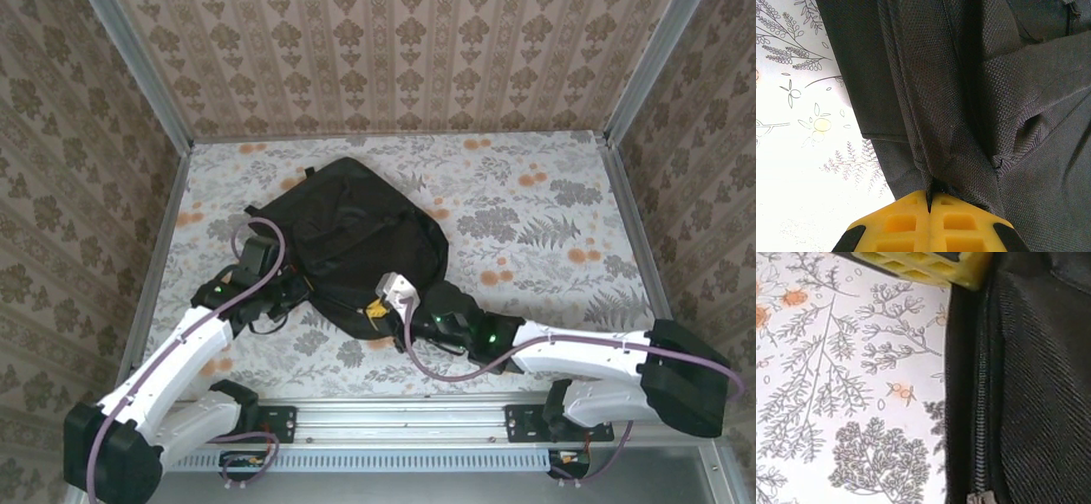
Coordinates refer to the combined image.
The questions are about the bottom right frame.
point [1046, 451] camera depth (centimeters) = 14.7
measured distance point [852, 440] to point [793, 415] (centimeters) = 4.8
measured depth of point [867, 364] (centimeters) = 35.4
point [794, 305] distance from point [839, 372] (centimeters) = 9.2
closest to lens, point [923, 306] or point [793, 415] = point [793, 415]
point [852, 440] depth (centimeters) = 31.3
depth to point [839, 372] (centimeters) = 35.2
point [794, 305] z distance from camera (centimeters) = 40.8
